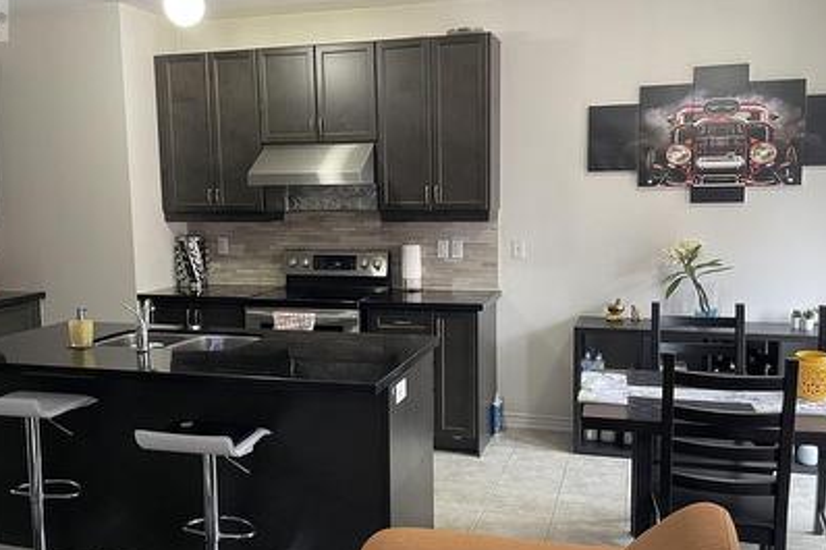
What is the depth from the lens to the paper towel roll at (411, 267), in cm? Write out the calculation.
Opposite edges: (411, 244), (411, 290)
Real span across the view ≈ 30.6 cm
Span in pixels = 290 - 244 = 46 px
Focal length ≈ 770 px
Distance from the camera = focal length × real span / span in pixels = 770 × 30.6 / 46 = 512.2 cm
